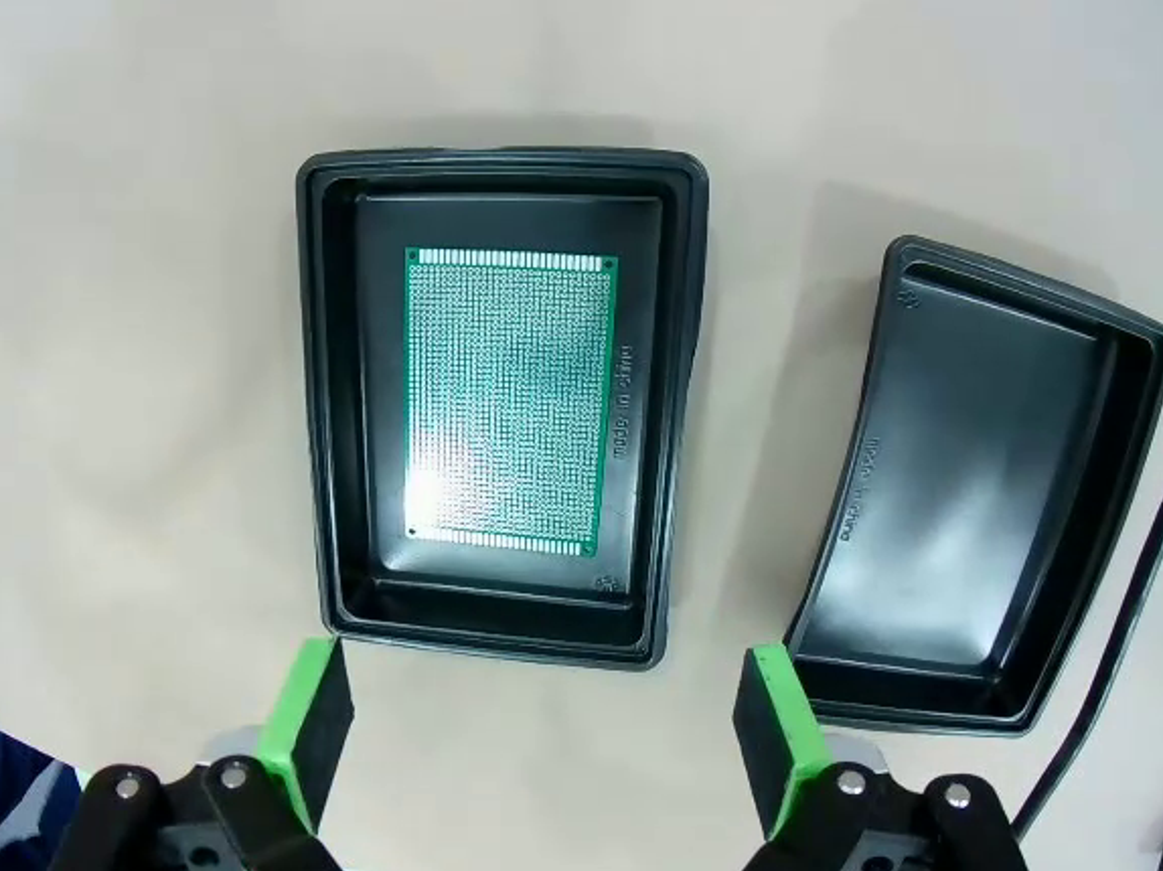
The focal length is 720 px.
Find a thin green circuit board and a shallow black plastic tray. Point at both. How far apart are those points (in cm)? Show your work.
Thin green circuit board: pixel (507, 327), depth ~ 26.8 cm
Shallow black plastic tray: pixel (1012, 391), depth ~ 24.6 cm
Gap across the image ~ 20.4 cm
Depth gap = 26.8 - 24.6 = 2.2 cm
Total distance = sqrt(gap across the image**2 + depth gap**2) = sqrt(20.4**2 + 2.2**2) = 20.5 cm
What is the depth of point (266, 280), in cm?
27.7
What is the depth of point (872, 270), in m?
0.24
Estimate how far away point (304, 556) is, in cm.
31.5
